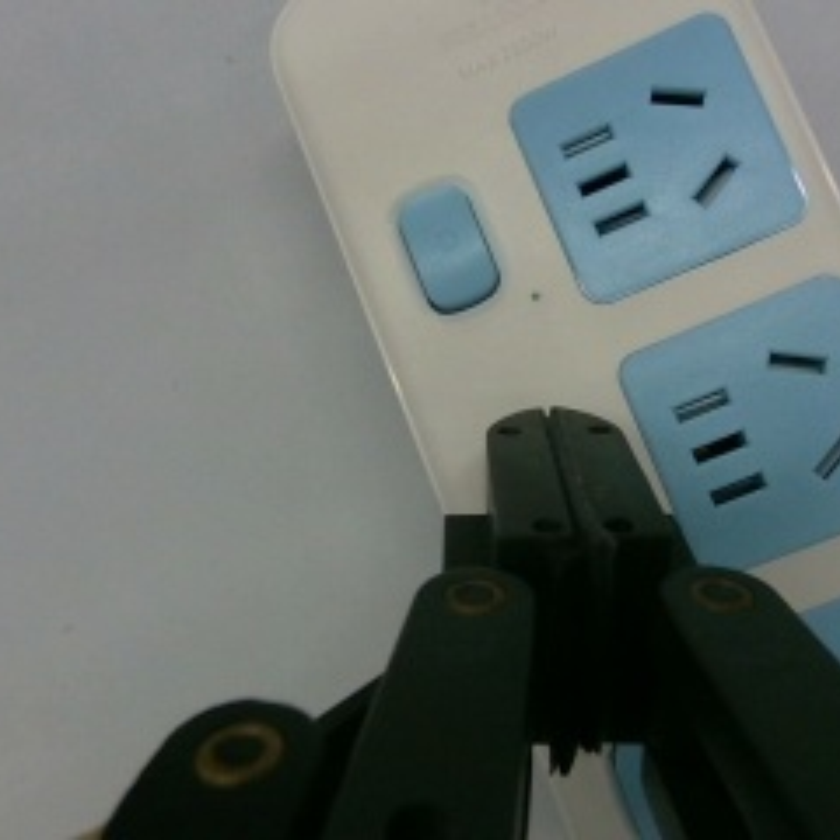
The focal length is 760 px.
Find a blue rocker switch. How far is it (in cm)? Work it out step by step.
Location: (446, 250)
Endpoints: (424, 191), (469, 305)
Size in pixels = sqrt((469 - 424)**2 + (305 - 191)**2) = 123 px
Physical size ~ 1.8 cm
Distance = focal length * physical size / size in pixels = 760 * 1.8 / 123 = 11.1 cm
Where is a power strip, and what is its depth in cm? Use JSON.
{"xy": [652, 264], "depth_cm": 10.8}
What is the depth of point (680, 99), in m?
0.109
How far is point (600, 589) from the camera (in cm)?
7.5
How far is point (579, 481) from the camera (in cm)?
8.1
